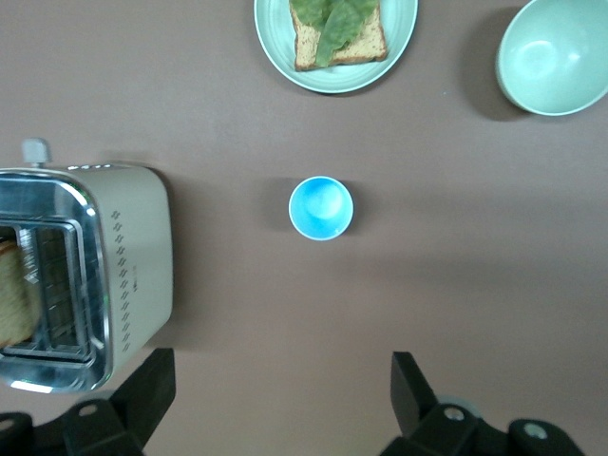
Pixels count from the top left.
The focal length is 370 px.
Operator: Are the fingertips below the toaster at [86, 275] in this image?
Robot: yes
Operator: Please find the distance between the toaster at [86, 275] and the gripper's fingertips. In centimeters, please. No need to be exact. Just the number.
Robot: 31
